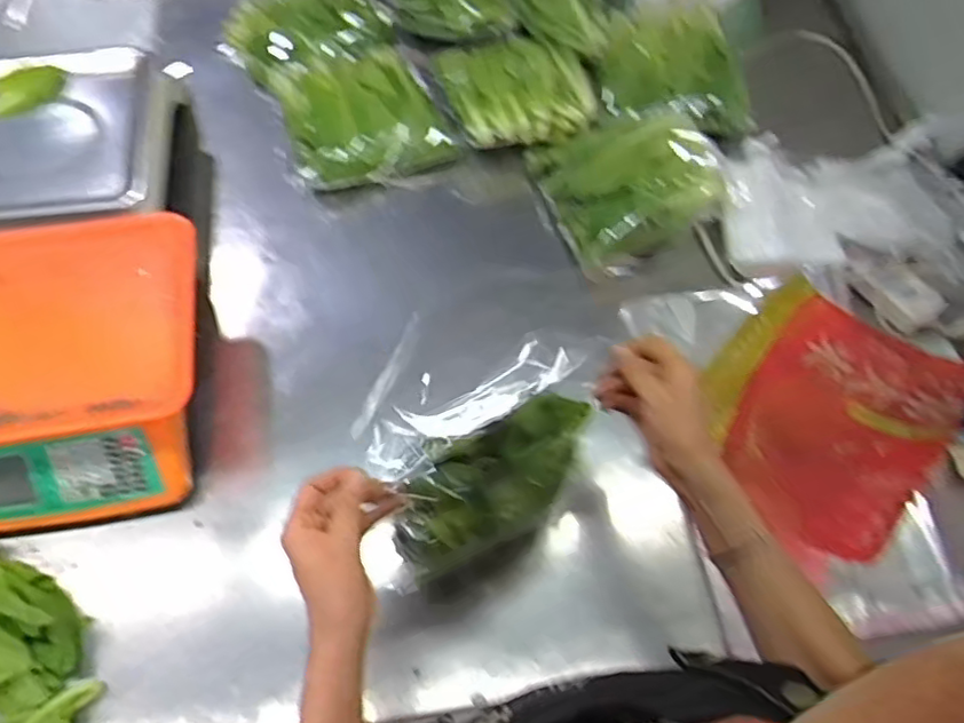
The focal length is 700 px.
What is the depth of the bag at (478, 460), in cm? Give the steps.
Edges: (370, 473), (592, 354)
Actual size ≈ 19.7 cm
Apparent size = √((592 − 370)² + (473 − 354)²) = 252 px
Distance from the camera = focal length × actual size ÷ apparent size = 700 × 19.7 ÷ 252 = 54.7 cm
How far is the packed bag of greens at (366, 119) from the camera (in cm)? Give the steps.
Edges: (293, 156), (442, 113)
Actual size ≈ 19.5 cm
Apparent size = √((442 − 293)² + (156 − 113)²) = 155 px
Distance from the camera = focal length × actual size ÷ apparent size = 700 × 19.5 ÷ 155 = 88.1 cm
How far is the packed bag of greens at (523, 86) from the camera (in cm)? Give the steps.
Edges: (444, 94), (596, 95)
Actual size ≈ 17.6 cm
Apparent size = √((596 − 444)² + (95 − 94)²) = 152 px
Distance from the camera = focal length × actual size ÷ apparent size = 700 × 17.6 ÷ 152 = 81.1 cm
